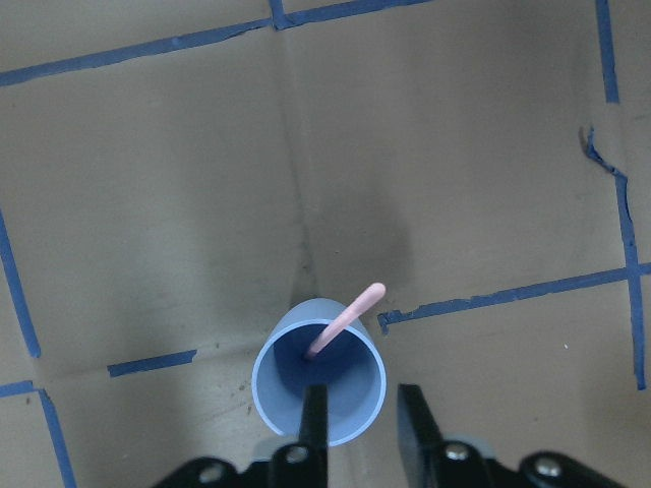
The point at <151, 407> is 0 cm above the work surface.
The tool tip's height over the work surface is 22 cm.
